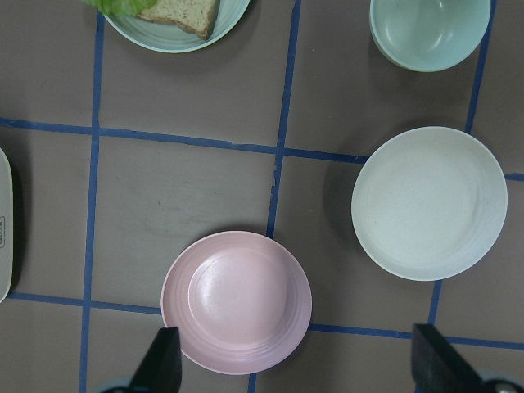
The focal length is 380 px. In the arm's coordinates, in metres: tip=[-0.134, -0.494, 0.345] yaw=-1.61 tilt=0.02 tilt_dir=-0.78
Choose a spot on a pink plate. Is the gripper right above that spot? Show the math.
Pink plate: pixel (236, 301)
Spot straight below the gripper: (271, 214)
Offset right in the picture ≈ -0.052 m
Offset up in the picture ≈ -0.123 m
Picture right, in the arm's axes = (cos(yaw), sin(yaw)) = (cos(-1.61), sin(-1.61)) = (-0.039, -0.999)
Picture up, in the arm's axes = (-sin(yaw), cos(yaw)) = (0.999, -0.039)
Move = offset right × picture right + offset up × picture up = -0.052 × (-0.039, -0.999) + (-0.123) × (0.999, -0.039) = (-0.121, 0.057) m
Target = tip + move = (-0.134, -0.494) + (-0.121, 0.057) = (-0.255, -0.437) m
Length of the move = √((-0.121)² + 0.057²) = 0.134 m
Lined up (within 0.02 m)? 0.134 ≥ 0.02, so no
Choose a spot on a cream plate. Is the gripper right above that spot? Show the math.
Cream plate: pixel (429, 203)
Spot straight below the gripper: (271, 214)
Offset right in the picture ≈ 0.212 m
Offset up in the picture ≈ 0.010 m
Picture right, in the arm's axes = (cos(yaw), sin(yaw)) = (cos(-1.61), sin(-1.61)) = (-0.039, -0.999)
Picture up, in the arm's axes = (-sin(yaw), cos(yaw)) = (0.999, -0.039)
Move = offset right × picture right + offset up × picture up = 0.212 × (-0.039, -0.999) + 0.010 × (0.999, -0.039) = (0.002, -0.212) m
Target = tip + move = (-0.134, -0.494) + (0.002, -0.212) = (-0.132, -0.706) m
Length of the move = √(0.002² + (-0.212)²) = 0.212 m
Lined up (within 0.02 m)? 0.212 ≥ 0.02, so no
